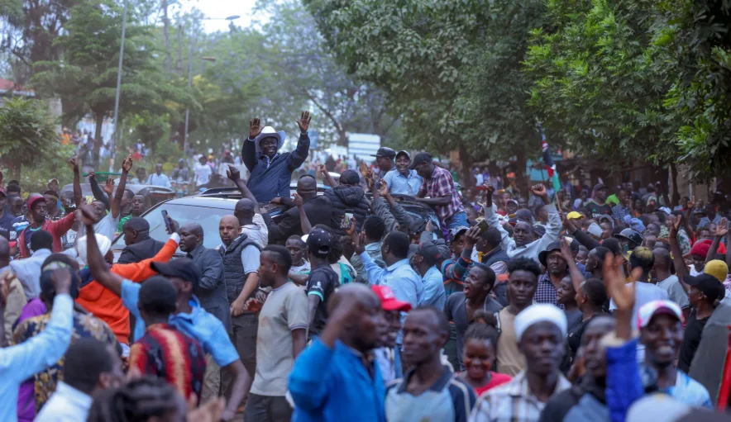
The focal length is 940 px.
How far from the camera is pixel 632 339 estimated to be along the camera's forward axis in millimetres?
3771

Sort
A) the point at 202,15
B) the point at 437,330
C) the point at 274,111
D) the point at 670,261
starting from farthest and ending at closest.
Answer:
the point at 202,15 → the point at 274,111 → the point at 670,261 → the point at 437,330

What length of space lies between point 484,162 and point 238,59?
66.7 ft

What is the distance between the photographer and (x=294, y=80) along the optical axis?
52.8 m

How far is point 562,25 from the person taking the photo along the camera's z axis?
19.9 metres

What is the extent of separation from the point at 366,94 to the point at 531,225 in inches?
1610

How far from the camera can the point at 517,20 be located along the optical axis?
22.7 metres

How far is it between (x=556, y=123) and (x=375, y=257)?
43.2 feet

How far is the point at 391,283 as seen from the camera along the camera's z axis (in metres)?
7.31

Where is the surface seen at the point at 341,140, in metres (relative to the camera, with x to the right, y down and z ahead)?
(-1.35, -4.01, 53.62)

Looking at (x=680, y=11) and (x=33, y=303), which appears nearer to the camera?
(x=33, y=303)

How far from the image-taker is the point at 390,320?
5082mm

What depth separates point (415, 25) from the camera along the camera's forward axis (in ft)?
79.5

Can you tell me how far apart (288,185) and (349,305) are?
6.51m

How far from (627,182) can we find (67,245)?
66.3ft

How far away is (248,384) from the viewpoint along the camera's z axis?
517 cm

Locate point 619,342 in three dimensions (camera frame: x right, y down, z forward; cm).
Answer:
(101, 52, 375)

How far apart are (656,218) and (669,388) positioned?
1064 cm

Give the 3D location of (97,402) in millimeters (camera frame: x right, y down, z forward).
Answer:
(-1011, 725, 3551)

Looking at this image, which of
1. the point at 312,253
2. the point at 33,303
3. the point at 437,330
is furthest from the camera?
the point at 312,253

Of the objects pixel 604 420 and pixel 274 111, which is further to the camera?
pixel 274 111

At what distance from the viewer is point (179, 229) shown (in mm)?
8016

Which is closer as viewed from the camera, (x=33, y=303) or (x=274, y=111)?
(x=33, y=303)
